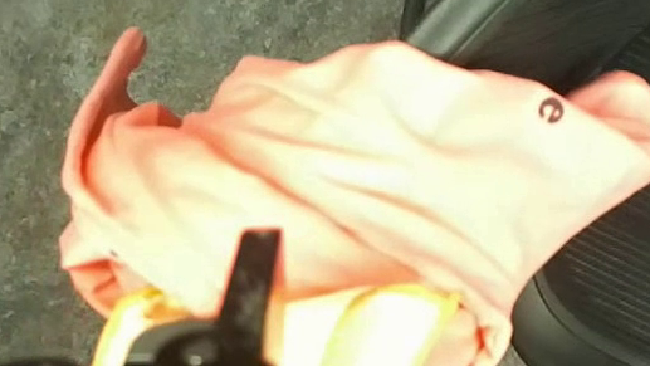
### How much farther away does the point at (636, 282) sit than the point at (194, 138), in mm? Roughly is fine.
596

### Checking: how far is the cloth located at (389, 347) from my camera right now, in mm? Roughly is fine.
354

### I want to know how far the shirt located at (395, 170) is from the camera. Give it in mm. Roughly is fine.
361

